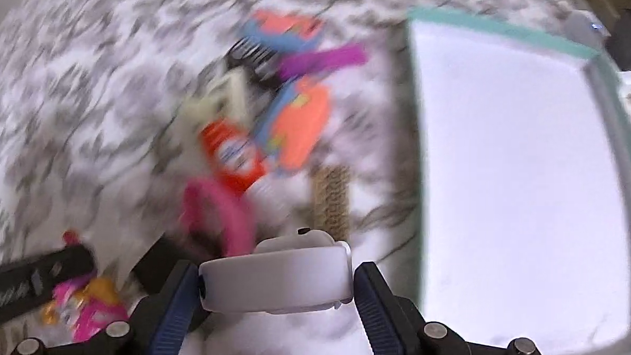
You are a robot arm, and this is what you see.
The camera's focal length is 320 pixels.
Question: camera to the white rounded case distance pls
I need it in meters.
Answer: About 0.104 m

Question: I'd like the real length of the white rounded case, please. I need it in meters.
Answer: About 0.054 m

Question: Guess how far the teal-rimmed white tray is from the lens. I need it in meters.
Answer: About 0.221 m

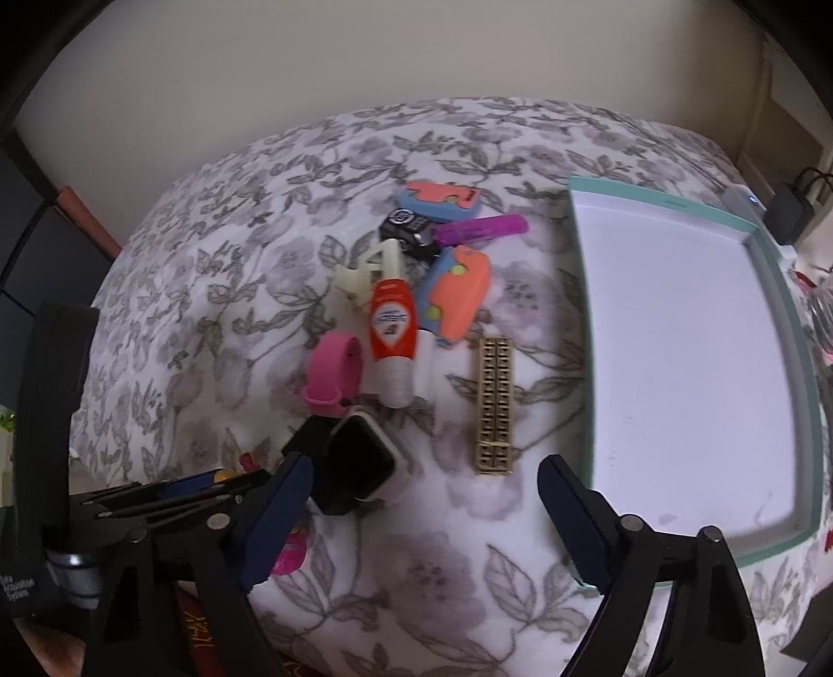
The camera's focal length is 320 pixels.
Question: camera to the orange-and-white glue tube distance pls
I need it in meters.
Answer: About 0.171 m

Question: Guess how far the gold patterned rectangular bar is from the lens. I need it in meters.
Answer: About 0.178 m

